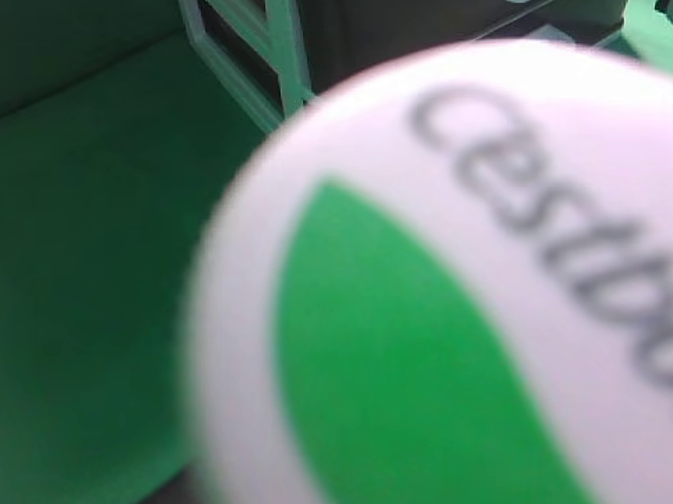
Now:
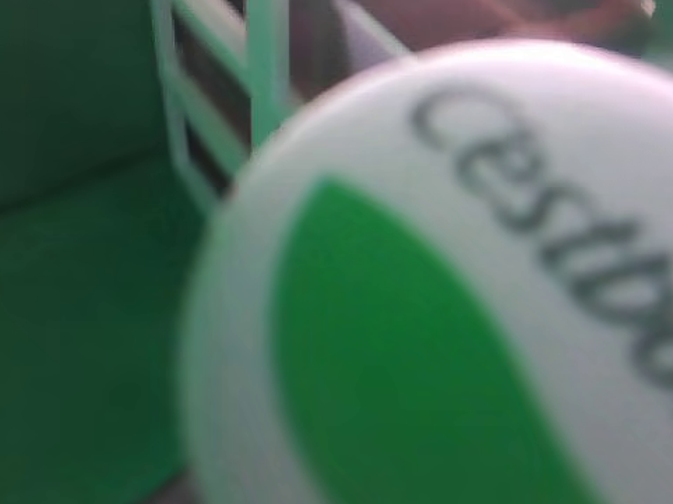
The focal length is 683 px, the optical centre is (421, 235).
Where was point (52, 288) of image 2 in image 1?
[112, 153]
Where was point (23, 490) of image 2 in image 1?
[113, 343]
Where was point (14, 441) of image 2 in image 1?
[98, 300]
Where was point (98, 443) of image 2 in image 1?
[177, 297]
